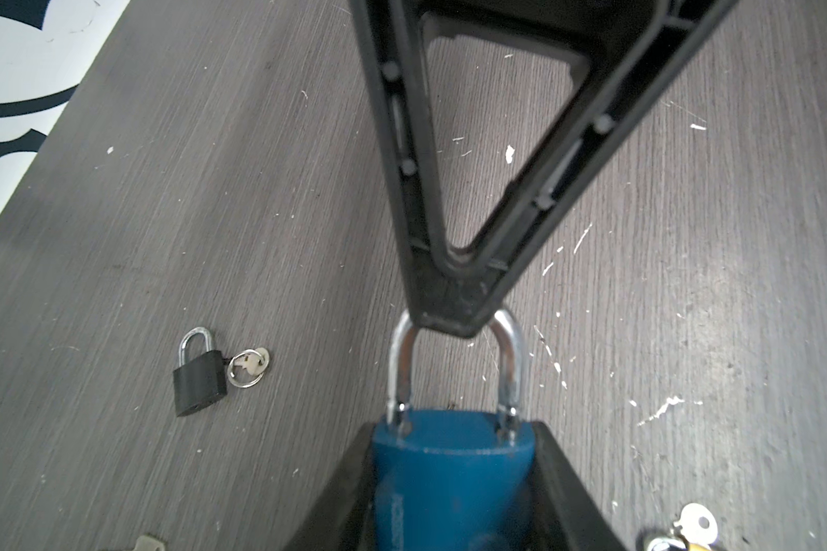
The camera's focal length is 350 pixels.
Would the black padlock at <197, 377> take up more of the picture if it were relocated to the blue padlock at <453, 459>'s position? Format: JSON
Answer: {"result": "yes"}
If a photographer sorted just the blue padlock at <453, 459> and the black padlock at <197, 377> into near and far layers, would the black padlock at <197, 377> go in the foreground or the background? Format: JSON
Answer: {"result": "the background"}
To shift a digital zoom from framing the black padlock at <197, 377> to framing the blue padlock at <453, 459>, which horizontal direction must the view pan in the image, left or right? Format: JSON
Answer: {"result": "right"}
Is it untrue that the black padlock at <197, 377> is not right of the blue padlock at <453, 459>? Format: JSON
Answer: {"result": "no"}
